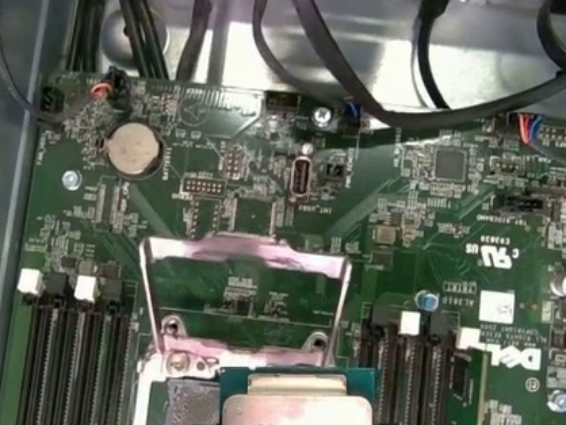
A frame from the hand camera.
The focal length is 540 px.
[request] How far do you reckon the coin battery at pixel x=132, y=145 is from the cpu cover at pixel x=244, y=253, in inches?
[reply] Around 2.3 inches.
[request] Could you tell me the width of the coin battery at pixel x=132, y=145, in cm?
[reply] Around 2.3 centimetres.
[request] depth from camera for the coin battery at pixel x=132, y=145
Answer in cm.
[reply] Around 20.5 centimetres.
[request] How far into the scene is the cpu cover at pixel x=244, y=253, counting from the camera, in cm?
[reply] Around 20.7 centimetres.
